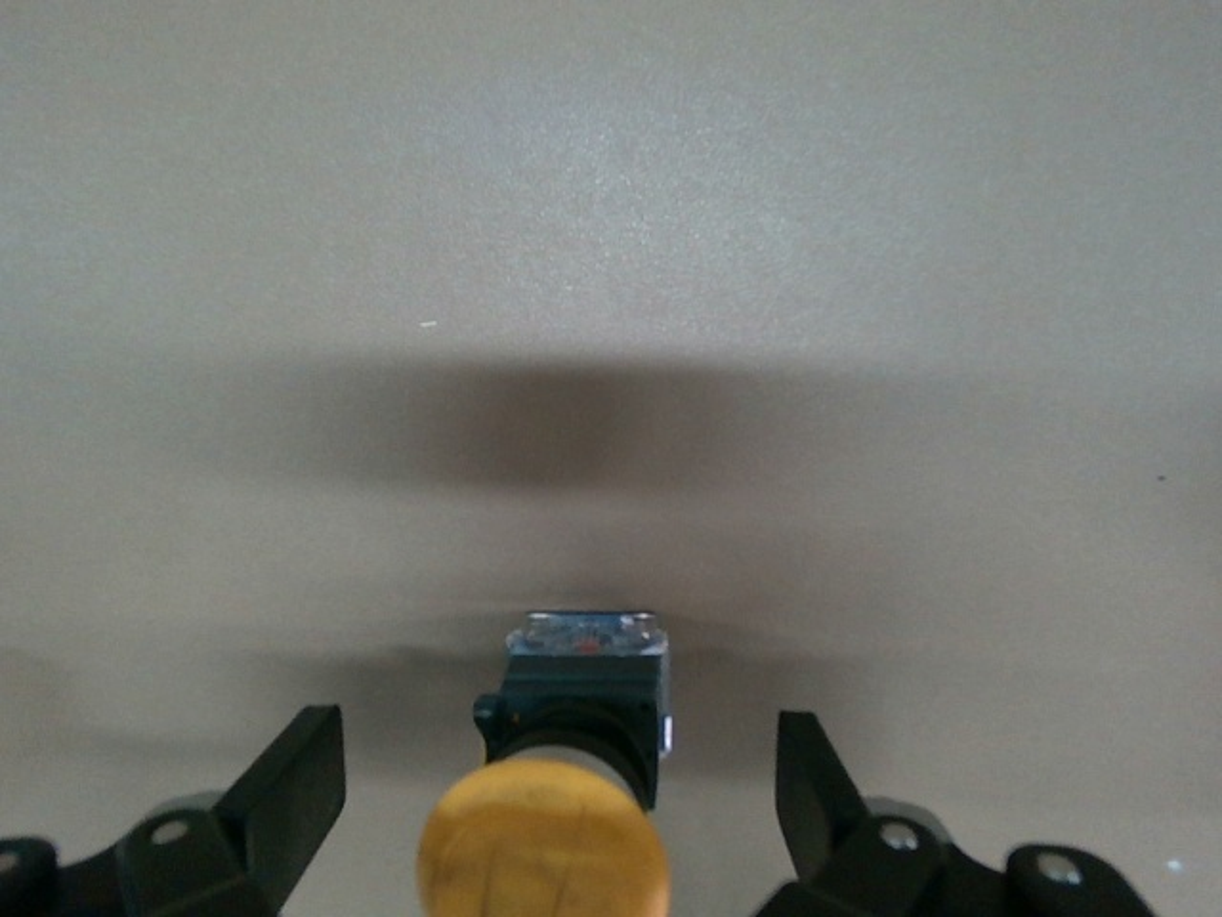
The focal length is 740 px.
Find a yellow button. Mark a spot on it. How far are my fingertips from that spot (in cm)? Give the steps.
Where the fingertips would meet: at (567, 730), depth ≈ 16.4 cm
Yellow button: at (545, 858), depth ≈ 10.7 cm
Ahead = object depth − fingertip depth = 10.7 − 16.4 = -5.7 cm
Right of the fingertips ≈ 0.0 cm
Down from the fingertips ≈ -0.2 cm
Distance = √(ahead² + right² + down²) = √((-5.7)² + 0.0² + (-0.2)²) = 5.7 cm
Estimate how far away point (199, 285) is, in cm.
16.9
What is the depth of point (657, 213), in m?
0.166
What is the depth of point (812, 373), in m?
0.172
